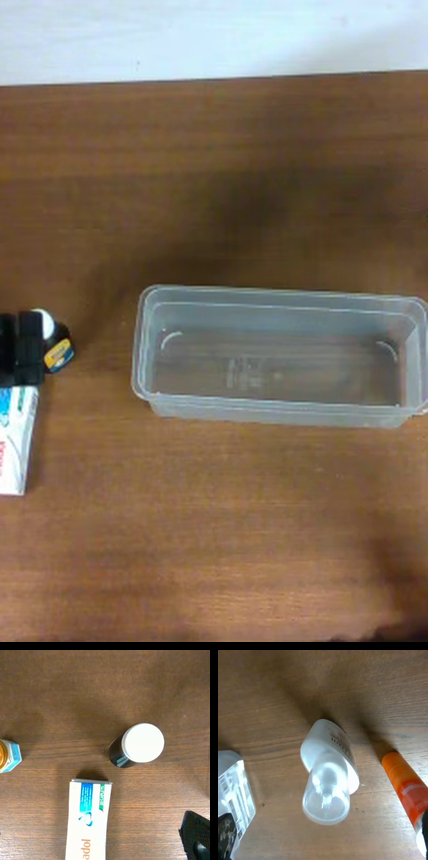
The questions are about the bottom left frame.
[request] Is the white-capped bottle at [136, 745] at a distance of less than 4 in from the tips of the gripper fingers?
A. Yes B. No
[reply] A. Yes
